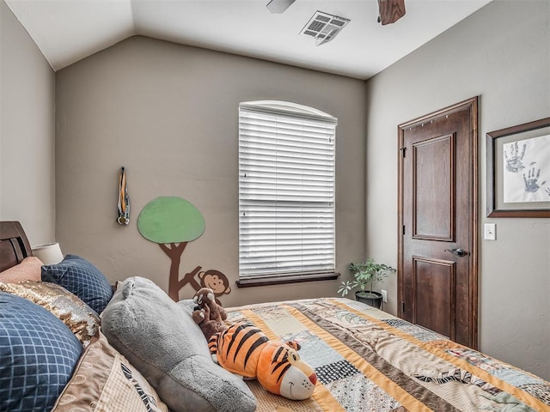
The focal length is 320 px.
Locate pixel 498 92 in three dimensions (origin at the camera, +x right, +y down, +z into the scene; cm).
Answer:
(160, -81, 228)

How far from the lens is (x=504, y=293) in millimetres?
2234

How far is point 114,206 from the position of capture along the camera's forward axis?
8.68ft

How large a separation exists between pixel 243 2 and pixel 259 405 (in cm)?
248

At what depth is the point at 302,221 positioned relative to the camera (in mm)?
3348

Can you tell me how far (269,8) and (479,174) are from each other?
1.91 m

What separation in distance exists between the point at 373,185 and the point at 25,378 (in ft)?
10.9

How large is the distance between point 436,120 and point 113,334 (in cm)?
284

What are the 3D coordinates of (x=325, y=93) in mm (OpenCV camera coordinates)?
(539, -1202, 3424)

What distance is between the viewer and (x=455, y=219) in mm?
2580

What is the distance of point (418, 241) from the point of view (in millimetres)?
2932

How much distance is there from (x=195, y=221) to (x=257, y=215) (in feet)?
2.00

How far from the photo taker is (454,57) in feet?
8.57

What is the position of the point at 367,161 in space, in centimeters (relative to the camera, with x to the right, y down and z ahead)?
(104, -50, 359)

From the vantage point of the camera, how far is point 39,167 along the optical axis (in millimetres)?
2148

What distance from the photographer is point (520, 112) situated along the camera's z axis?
214cm

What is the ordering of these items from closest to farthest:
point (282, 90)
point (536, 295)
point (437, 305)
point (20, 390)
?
point (20, 390) < point (536, 295) < point (437, 305) < point (282, 90)

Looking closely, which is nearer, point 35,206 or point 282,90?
point 35,206

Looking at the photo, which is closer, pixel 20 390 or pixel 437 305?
pixel 20 390

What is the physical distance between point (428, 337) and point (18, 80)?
267 centimetres

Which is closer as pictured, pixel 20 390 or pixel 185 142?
pixel 20 390

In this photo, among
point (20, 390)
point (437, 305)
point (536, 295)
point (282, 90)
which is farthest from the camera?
point (282, 90)

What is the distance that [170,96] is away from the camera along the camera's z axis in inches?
111
